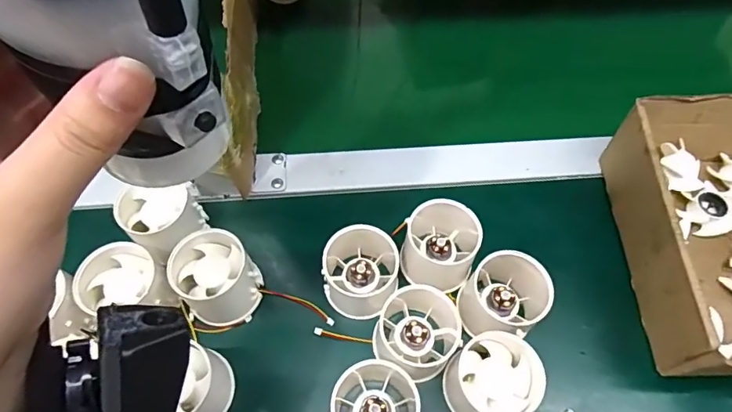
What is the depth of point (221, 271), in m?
0.320
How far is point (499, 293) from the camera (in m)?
0.308
